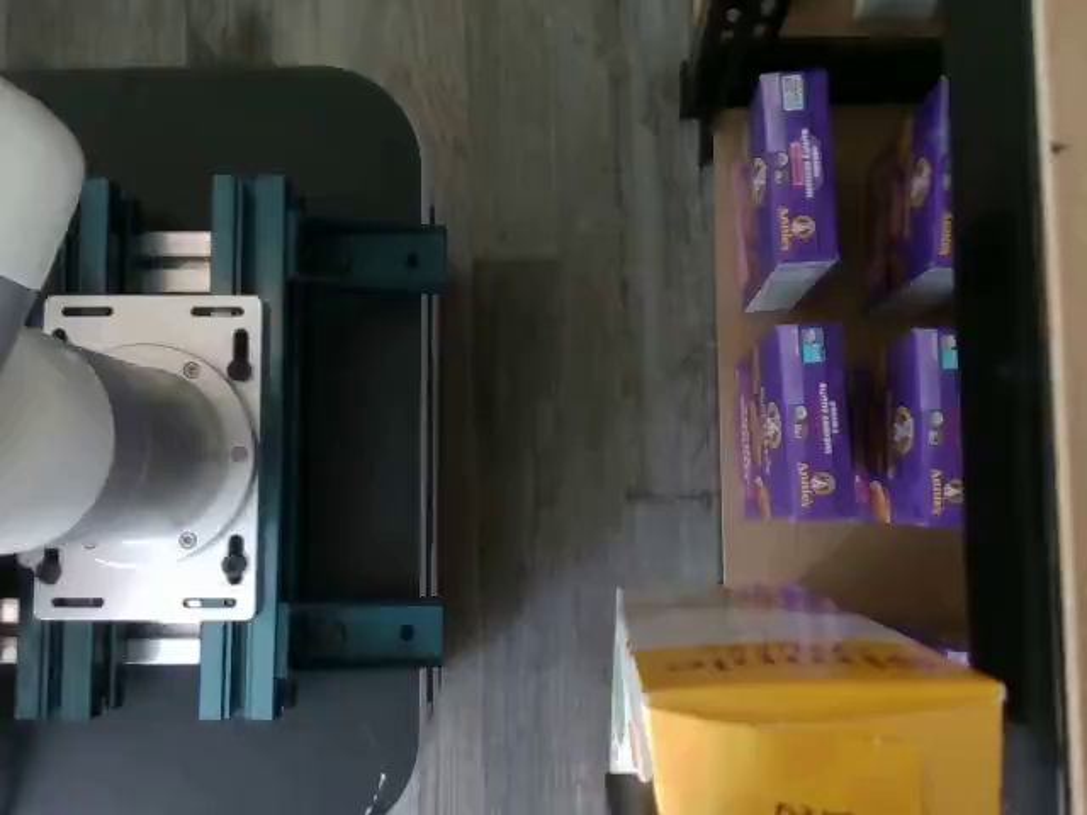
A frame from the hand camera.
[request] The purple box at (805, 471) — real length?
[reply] approximately 134 mm
